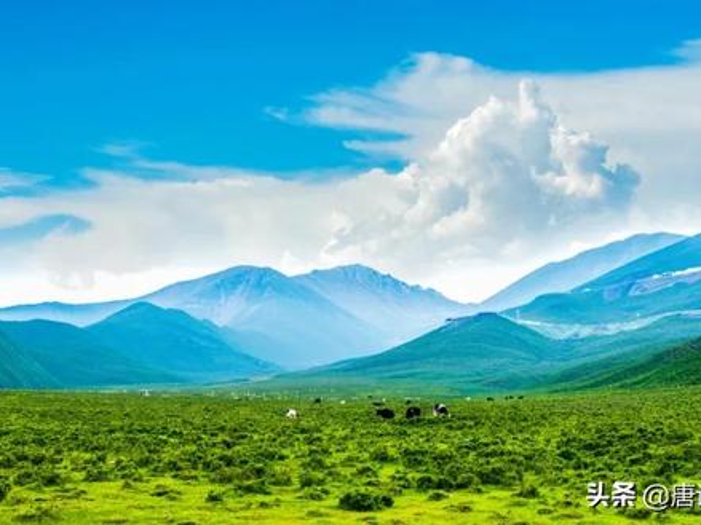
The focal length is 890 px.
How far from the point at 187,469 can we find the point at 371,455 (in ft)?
32.3

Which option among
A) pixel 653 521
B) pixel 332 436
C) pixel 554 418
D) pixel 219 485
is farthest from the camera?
pixel 554 418

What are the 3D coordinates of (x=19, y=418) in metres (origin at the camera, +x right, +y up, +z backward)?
(-24.85, -11.77, -67.34)

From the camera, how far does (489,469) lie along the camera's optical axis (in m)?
36.8

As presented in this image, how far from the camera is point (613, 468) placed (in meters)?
38.5

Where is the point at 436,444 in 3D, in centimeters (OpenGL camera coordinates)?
(472, -998, -4891)

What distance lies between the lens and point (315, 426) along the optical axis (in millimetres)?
63203

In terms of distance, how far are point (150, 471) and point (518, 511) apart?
16.5 m

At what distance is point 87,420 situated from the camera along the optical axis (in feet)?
224

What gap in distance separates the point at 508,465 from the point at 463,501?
27.9 feet

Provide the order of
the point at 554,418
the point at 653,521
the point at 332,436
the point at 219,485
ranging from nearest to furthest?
the point at 653,521, the point at 219,485, the point at 332,436, the point at 554,418

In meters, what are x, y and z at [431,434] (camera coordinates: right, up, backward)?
(5.08, -10.77, -55.72)

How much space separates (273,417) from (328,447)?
29.2m

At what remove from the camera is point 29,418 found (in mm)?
67966

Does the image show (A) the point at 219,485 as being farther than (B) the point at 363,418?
No

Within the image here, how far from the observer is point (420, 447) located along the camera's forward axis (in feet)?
153

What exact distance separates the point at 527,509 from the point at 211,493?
10.8 m

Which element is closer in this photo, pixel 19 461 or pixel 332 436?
pixel 19 461

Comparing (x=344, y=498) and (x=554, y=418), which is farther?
(x=554, y=418)

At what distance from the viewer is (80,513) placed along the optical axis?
91.5 ft

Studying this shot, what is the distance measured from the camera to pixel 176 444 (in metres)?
49.6

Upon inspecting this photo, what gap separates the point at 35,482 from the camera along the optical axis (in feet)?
111

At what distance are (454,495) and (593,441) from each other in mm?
18277
